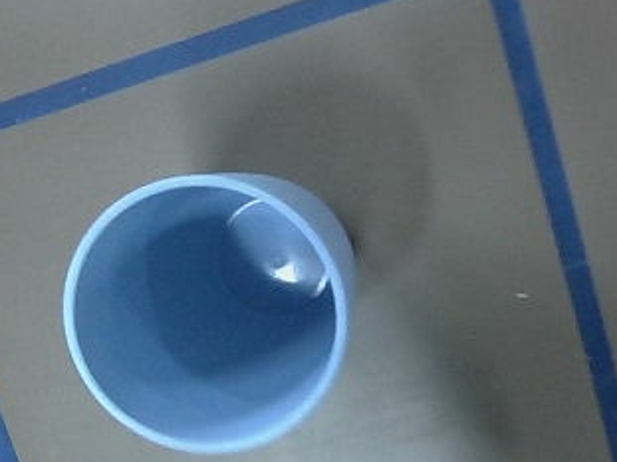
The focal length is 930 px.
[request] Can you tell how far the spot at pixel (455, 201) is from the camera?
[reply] Approximately 34.3 cm.
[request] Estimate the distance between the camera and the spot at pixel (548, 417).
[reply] 35.0 cm or so.
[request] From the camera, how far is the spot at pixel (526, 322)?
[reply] 34.6 cm or so.
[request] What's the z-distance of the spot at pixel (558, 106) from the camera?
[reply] 33.2 cm, roughly.
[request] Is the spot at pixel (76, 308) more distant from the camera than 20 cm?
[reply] Yes.
